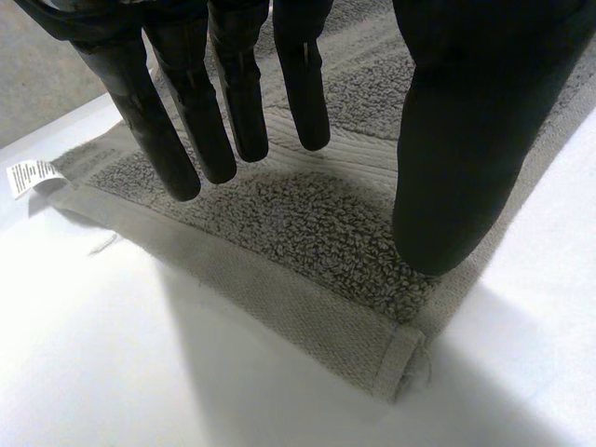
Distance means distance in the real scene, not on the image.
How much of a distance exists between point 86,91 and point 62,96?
38mm

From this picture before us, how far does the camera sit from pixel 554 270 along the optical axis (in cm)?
13.7

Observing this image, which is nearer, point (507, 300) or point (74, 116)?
point (507, 300)

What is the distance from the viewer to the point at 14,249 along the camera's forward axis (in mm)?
287

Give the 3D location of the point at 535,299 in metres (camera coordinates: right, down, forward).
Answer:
(0.086, 0.026, 0.132)

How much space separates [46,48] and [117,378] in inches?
25.77

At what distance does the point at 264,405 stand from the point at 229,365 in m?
0.03

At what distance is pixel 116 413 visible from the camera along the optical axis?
0.16 m

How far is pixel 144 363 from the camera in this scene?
17.0cm

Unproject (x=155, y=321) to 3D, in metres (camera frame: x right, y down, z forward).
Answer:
(-0.073, 0.048, 0.185)

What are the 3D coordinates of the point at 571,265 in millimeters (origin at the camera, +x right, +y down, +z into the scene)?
(103, 15, 137)

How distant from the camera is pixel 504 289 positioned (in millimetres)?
137

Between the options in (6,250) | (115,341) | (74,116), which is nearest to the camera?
(115,341)

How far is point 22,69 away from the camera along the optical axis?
596mm

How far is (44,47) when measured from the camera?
59.7cm

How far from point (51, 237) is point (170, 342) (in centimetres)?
17.3

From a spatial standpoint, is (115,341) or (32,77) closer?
(115,341)

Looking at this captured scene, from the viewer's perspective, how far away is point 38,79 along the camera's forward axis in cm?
61.0

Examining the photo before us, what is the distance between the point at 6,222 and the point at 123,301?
8.57 inches

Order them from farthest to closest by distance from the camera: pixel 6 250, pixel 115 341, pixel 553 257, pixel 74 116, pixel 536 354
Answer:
pixel 74 116 > pixel 6 250 > pixel 115 341 > pixel 553 257 > pixel 536 354

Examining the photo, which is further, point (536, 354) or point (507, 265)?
point (507, 265)

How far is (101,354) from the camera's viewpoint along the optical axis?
7.16 inches
